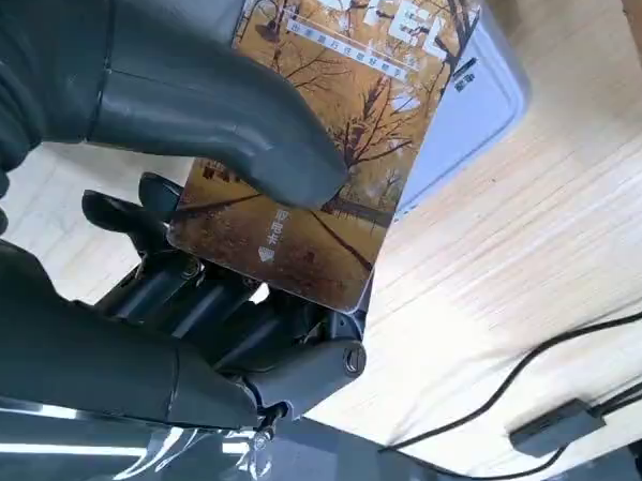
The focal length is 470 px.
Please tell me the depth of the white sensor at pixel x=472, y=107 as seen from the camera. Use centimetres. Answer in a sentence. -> The z-distance from the camera to the white sensor at pixel x=472, y=107 is 14.0 centimetres.
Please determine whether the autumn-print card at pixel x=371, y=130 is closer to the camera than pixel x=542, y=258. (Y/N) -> Y
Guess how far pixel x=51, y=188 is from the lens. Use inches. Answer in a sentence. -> The distance between the lens and pixel x=51, y=188 is 6.8 inches.
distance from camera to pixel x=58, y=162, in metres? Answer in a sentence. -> Pixel x=58, y=162 appears at a camera distance of 0.167 metres.
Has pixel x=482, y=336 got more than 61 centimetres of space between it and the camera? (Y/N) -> N
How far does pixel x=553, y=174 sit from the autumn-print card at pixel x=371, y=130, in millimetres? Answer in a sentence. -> The distance of the autumn-print card at pixel x=371, y=130 from pixel x=553, y=174 is about 118 millimetres.
